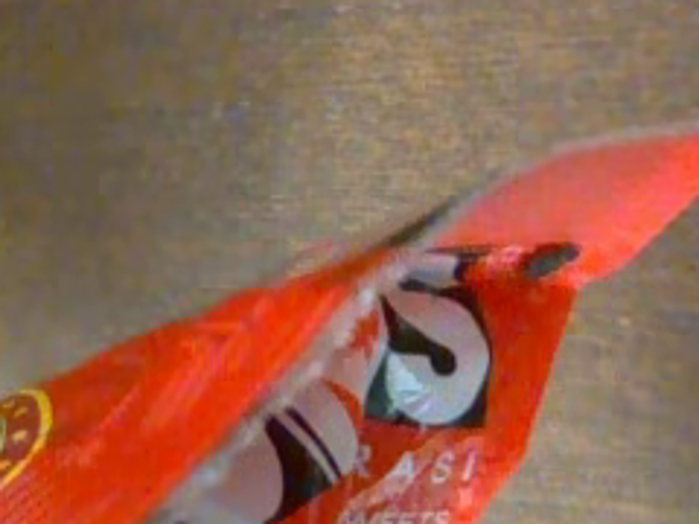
Q: the depth at the point at x=359, y=85? Reply in plain English.
A: The camera is 18 centimetres from the point at x=359, y=85.
Q: Tell me how far into the scene the point at x=254, y=120 sits, measured from the camera. Reply in plain English.
A: About 19 centimetres from the camera.
Q: If I'm looking through this camera, how far away is the point at x=581, y=45? Reply in plain English.
A: Approximately 17 centimetres.
Q: Let me know the depth of the point at x=106, y=114. Reply in plain English.
A: About 20 centimetres from the camera.
Q: Depth to the point at x=251, y=234, please. Reply in plain English.
A: It's 19 centimetres away.
